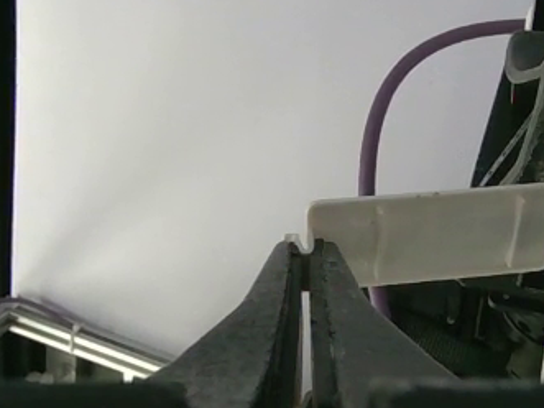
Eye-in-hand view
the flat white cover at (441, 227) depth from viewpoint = 15 cm
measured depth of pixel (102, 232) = 92 cm
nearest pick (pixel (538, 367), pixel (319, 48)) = pixel (538, 367)
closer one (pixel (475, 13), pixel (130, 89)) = pixel (475, 13)
